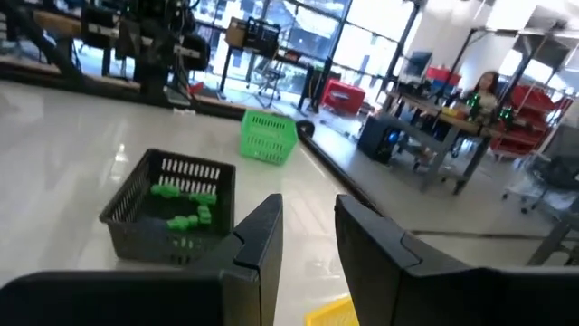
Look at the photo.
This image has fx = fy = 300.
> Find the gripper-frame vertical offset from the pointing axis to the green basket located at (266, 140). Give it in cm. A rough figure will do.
You'd move 10 centimetres down.
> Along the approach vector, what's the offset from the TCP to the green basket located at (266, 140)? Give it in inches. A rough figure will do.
17 inches or so.
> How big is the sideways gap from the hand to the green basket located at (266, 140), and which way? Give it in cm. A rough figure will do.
About 5 centimetres left, I think.
